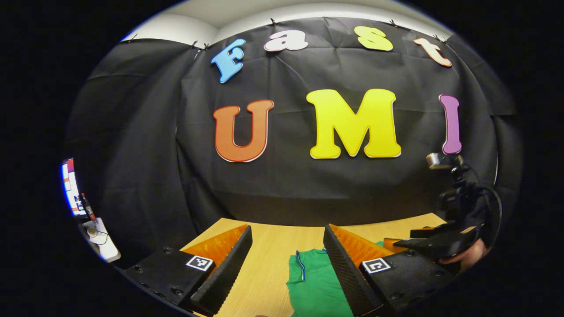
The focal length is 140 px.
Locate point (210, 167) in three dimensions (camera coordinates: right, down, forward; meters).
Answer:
(-0.293, 0.032, 0.529)

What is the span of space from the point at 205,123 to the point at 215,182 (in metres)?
0.282

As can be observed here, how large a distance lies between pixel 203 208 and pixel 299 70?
79.8 centimetres

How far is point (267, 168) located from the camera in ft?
1.614

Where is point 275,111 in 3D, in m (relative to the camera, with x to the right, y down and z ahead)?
(-0.021, -0.186, 0.450)

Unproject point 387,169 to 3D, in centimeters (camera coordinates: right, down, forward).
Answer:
(38.0, 3.9, 40.2)

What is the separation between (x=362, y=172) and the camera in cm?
42.7

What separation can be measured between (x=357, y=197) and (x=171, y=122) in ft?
2.847

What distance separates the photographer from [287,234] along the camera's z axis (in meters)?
0.468

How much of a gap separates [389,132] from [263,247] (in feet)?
2.047

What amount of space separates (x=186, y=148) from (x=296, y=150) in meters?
0.483

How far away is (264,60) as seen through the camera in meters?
0.420

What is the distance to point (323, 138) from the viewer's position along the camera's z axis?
432 millimetres

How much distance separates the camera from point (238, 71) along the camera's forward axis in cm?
44.3

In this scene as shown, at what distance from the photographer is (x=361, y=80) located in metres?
0.374

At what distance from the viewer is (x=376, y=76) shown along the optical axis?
1.167 feet

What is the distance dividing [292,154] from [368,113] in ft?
1.006

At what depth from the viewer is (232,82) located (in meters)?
0.456
